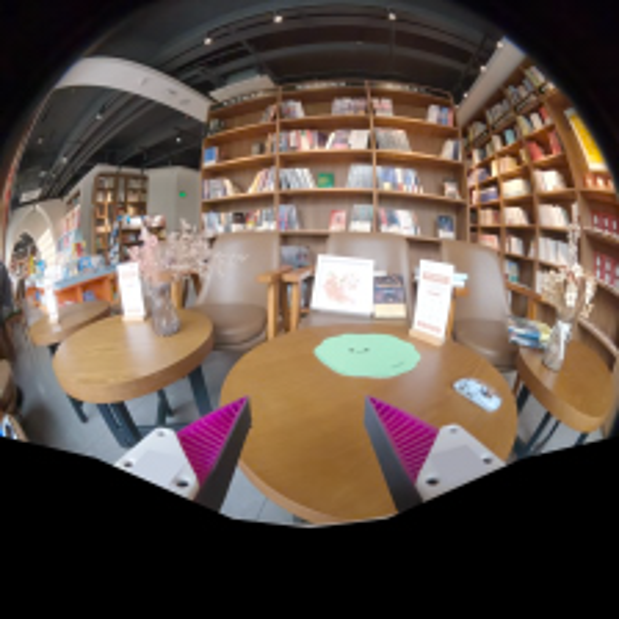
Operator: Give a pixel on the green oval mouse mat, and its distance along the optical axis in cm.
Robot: (366, 355), 54.9 cm
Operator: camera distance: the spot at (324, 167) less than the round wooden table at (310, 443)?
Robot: no
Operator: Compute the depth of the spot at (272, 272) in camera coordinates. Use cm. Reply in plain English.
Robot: It's roughly 105.0 cm from the lens.
